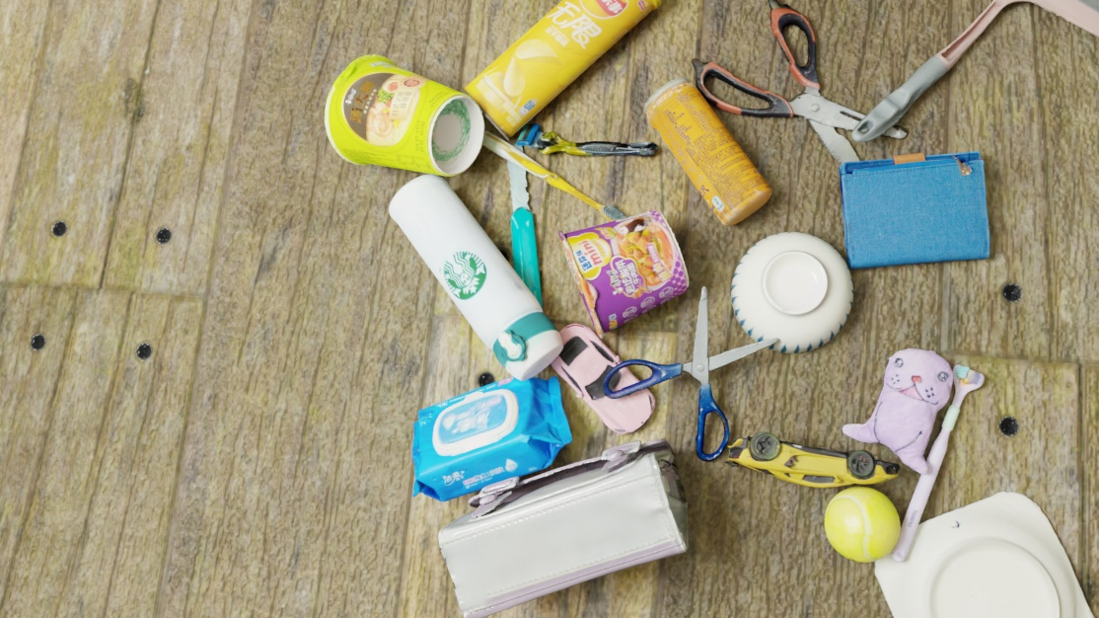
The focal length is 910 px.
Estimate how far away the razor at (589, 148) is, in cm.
92.3
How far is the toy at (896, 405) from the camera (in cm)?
83.4
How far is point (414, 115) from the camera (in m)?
0.829
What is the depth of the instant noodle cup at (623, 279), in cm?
85.8
